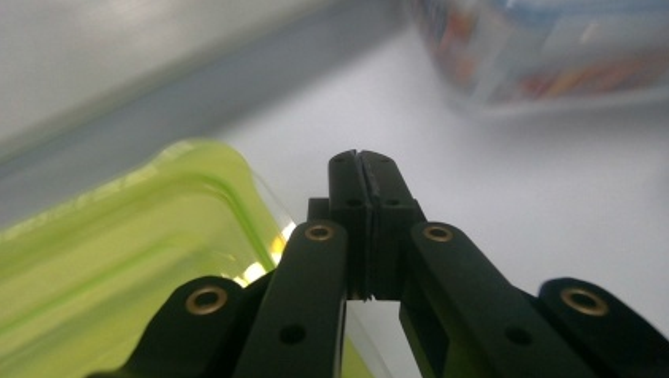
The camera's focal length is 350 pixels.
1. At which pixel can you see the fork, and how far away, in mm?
fork not visible
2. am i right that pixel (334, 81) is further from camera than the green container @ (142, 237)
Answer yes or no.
yes
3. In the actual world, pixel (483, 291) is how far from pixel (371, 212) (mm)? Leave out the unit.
34
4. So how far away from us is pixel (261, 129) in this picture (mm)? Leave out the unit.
176
